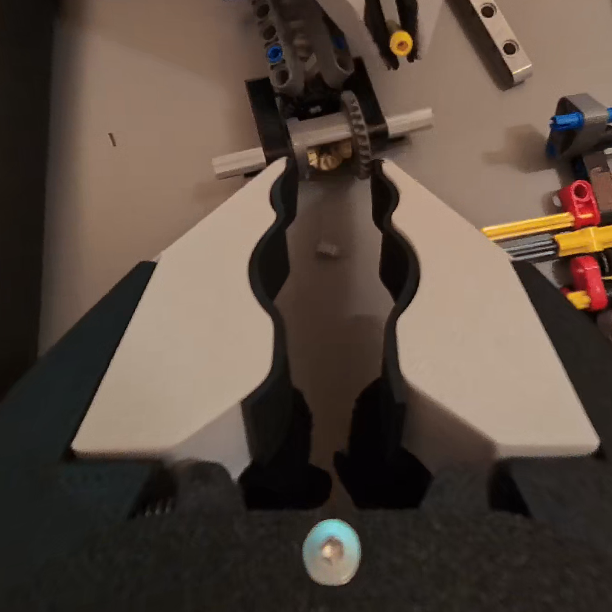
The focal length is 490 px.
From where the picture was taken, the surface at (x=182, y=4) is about 0.169 m away.
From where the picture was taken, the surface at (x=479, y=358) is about 0.076 m away.
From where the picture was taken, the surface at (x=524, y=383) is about 0.072 m away.
